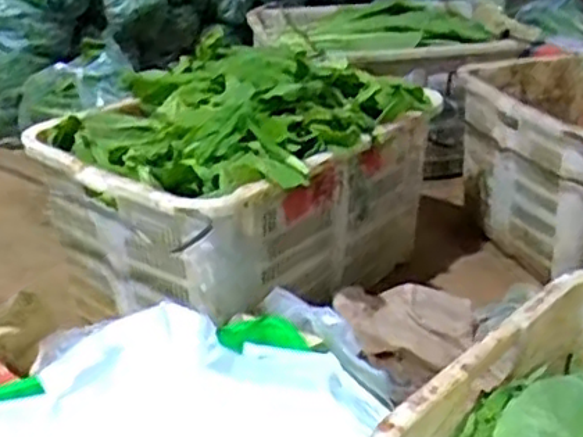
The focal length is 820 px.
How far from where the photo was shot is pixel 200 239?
3.774 feet

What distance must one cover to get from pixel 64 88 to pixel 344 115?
89.9cm

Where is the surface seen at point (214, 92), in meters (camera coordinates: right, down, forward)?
(-0.133, -0.218, 1.417)

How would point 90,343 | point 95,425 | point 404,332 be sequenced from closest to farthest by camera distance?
point 95,425, point 90,343, point 404,332

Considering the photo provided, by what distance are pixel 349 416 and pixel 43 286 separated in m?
0.935

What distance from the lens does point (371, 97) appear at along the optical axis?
1.429 m

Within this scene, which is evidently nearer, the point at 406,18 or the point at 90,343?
the point at 90,343

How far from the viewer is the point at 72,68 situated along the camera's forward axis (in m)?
1.988

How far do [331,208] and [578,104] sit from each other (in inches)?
31.72

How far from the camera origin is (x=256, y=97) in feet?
4.498

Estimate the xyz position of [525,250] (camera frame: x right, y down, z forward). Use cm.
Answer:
(47.8, 6.5, 166.3)

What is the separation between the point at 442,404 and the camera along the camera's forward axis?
0.766 m

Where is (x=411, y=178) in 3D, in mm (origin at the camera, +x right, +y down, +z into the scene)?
(235, -79, 1596)

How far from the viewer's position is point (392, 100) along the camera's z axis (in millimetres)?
1444

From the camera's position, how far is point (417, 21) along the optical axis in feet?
6.904

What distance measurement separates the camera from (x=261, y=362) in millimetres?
1095

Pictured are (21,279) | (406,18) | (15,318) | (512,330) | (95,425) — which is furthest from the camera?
(406,18)

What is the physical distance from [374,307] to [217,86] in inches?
18.59

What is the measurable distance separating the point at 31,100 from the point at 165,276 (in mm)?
1061

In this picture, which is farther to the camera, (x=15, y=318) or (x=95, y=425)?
(x=15, y=318)

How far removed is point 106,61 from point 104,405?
1.168 meters

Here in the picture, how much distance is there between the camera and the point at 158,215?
3.884 feet

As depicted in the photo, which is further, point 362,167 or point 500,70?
point 500,70
